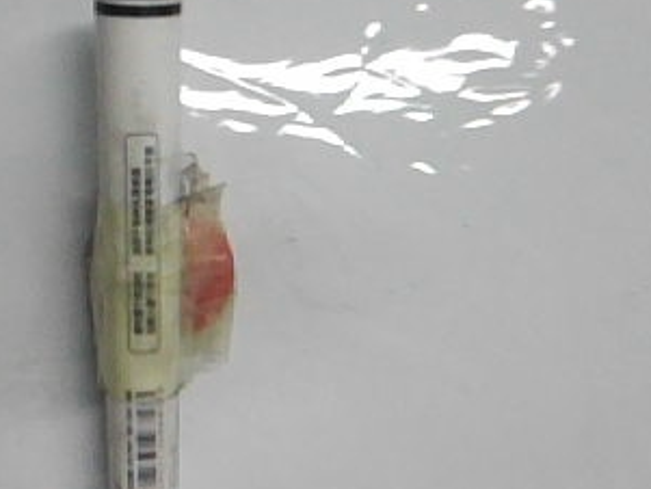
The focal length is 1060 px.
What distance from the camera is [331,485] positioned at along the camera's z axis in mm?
249

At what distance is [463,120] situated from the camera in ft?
0.770

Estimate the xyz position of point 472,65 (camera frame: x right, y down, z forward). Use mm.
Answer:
(31, -37, 232)

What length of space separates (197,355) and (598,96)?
0.102 metres

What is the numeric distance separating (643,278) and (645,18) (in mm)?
57

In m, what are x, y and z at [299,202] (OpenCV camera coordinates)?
(-0.006, -0.009, 0.232)

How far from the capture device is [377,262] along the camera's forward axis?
0.239 metres

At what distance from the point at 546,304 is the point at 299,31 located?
84 millimetres

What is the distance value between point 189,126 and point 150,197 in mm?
29

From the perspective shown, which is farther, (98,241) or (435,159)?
(435,159)

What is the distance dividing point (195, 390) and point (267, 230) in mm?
40

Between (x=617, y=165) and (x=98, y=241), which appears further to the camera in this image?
(x=617, y=165)

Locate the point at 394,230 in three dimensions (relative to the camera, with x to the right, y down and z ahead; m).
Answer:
(0.015, -0.003, 0.238)

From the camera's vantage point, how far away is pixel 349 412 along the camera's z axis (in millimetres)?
246

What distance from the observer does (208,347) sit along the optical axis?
224 millimetres

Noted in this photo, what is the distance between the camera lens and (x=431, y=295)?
0.243 m

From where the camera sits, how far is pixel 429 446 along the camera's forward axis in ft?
0.827

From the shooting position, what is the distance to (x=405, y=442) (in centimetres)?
25.1

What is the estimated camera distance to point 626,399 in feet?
0.850

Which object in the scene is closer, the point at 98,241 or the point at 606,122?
the point at 98,241

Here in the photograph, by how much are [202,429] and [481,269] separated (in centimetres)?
7.2
